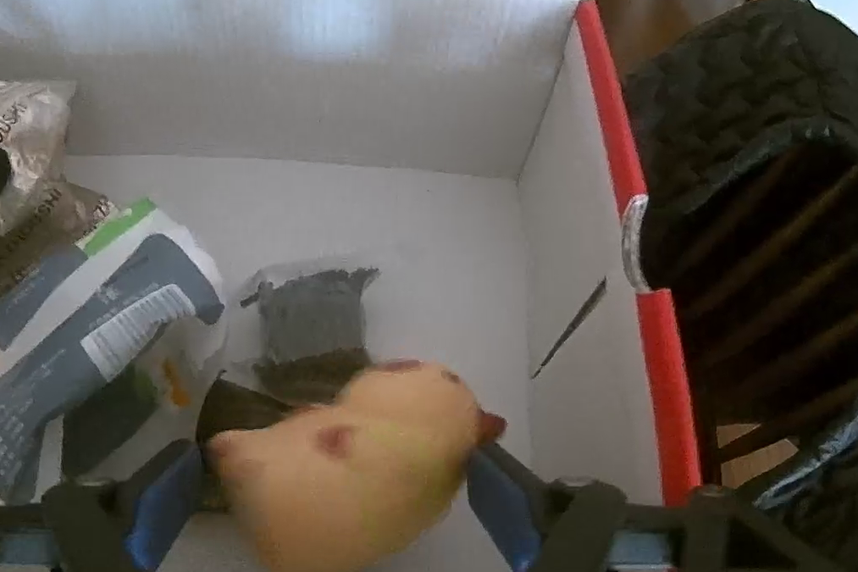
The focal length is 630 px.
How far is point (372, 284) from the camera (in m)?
0.257
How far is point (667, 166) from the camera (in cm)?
49.4
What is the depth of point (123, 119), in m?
0.264
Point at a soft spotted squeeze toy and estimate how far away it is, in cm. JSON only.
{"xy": [334, 489], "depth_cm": 12.1}
